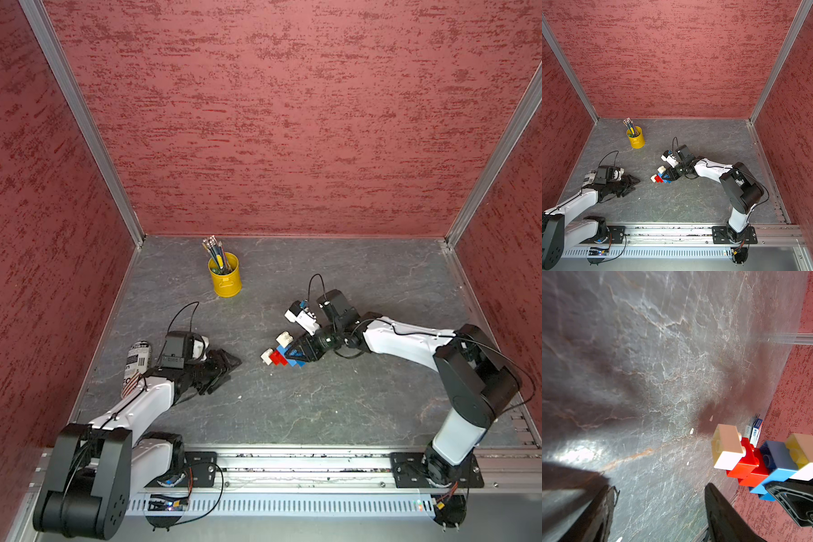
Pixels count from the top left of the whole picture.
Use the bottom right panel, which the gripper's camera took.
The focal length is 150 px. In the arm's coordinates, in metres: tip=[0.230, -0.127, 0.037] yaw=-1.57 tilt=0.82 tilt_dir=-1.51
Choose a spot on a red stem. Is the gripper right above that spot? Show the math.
Red stem: at (746, 465)
Spot straight below the gripper: (631, 467)
Gap right in the image ≈ 0.095 m
Gap up in the image ≈ -0.028 m
Image right, in the arm's axes = (cos(yaw), sin(yaw)) = (cos(-1.57), sin(-1.57)) = (0.001, -1.000)
Image up, in the arm's axes = (-sin(yaw), cos(yaw)) = (1.000, 0.001)
Move = gap right × image right + gap up × image up = 0.095 × (0.001, -1.000) + (-0.028) × (1.000, 0.001) = (-0.028, -0.095) m
Goal = tip + move = (0.230, -0.127) + (-0.028, -0.095) = (0.202, -0.222) m
Length of the move = √((-0.028)² + (-0.095)²) = 0.099 m
Lined up (within 0.02 m)? 0.099 ≥ 0.02, so no
